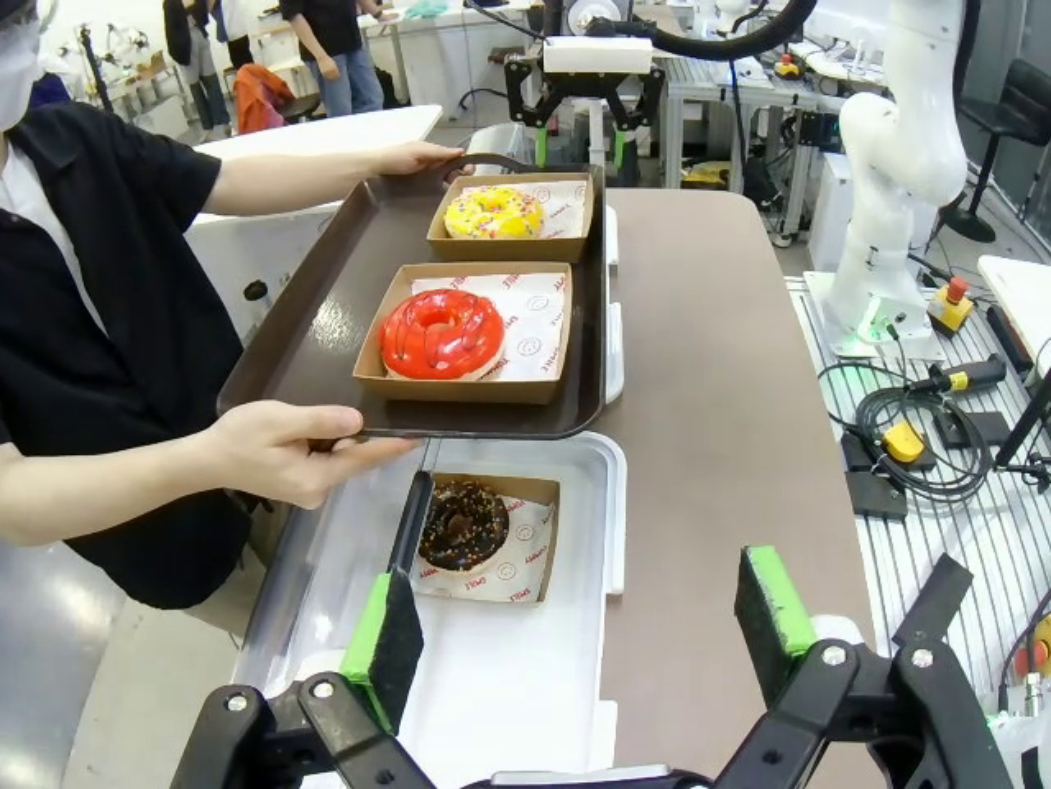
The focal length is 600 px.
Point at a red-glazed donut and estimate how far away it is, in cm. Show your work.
Position in the image: (444, 336)
Edge pixels: (381, 334), (503, 334)
Size in pixels = 503 - 381 = 122 px
Actual size ~ 8.9 cm
Distance = focal length * actual size / size in pixels = 600 * 8.9 / 122 = 43.8 cm
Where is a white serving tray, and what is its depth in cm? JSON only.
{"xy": [504, 689], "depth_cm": 45.7}
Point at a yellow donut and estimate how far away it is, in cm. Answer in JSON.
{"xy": [490, 212], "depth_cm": 52.4}
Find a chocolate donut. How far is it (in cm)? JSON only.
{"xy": [468, 525], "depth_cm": 54.7}
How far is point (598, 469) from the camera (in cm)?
59.9
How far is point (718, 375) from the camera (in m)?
0.695
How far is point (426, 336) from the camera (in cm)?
41.5
